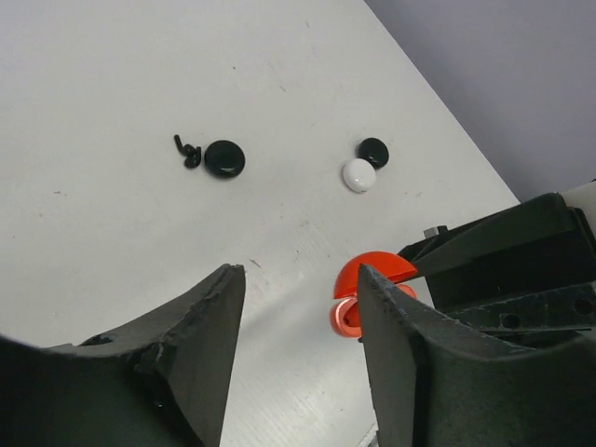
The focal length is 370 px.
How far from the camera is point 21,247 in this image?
0.340 m

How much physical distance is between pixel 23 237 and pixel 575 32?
0.754m

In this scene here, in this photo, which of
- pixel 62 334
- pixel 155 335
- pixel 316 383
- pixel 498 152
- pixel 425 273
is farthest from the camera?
pixel 498 152

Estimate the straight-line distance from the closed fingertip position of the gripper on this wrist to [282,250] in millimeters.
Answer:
298

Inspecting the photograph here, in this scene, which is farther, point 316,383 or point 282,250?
point 282,250

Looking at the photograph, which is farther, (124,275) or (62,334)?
(124,275)

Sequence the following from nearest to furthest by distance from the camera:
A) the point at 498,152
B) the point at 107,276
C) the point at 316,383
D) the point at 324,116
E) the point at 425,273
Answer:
1. the point at 425,273
2. the point at 107,276
3. the point at 316,383
4. the point at 324,116
5. the point at 498,152

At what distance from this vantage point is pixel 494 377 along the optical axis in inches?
1.81

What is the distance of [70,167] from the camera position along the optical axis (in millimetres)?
380

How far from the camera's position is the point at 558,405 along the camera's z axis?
0.038m

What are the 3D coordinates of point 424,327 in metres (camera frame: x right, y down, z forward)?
(0.028, 0.023, 0.082)

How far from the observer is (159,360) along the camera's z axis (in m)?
0.067

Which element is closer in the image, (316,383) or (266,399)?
(266,399)

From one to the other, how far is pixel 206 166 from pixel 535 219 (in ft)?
1.152

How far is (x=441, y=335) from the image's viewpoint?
76 mm

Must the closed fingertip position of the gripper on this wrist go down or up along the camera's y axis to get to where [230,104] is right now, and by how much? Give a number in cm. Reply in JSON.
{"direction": "up", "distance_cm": 18.1}

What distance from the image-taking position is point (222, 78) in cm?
49.3

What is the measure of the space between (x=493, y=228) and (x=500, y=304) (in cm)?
4.1

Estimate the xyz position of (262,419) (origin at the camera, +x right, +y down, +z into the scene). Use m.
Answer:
(-0.037, 0.199, 0.375)

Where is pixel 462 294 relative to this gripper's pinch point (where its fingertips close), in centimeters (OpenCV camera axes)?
(10.7, 2.6, 8.9)

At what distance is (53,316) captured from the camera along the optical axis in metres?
0.333

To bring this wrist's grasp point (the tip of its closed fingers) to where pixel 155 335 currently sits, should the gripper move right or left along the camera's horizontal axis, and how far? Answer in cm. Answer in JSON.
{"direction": "left", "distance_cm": 3.0}

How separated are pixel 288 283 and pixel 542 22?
1.809 ft

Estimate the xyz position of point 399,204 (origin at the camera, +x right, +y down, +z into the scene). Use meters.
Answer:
(0.152, -0.034, 0.547)

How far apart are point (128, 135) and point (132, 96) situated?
0.178 feet

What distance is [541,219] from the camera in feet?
0.627

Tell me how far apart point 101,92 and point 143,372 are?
0.450 meters
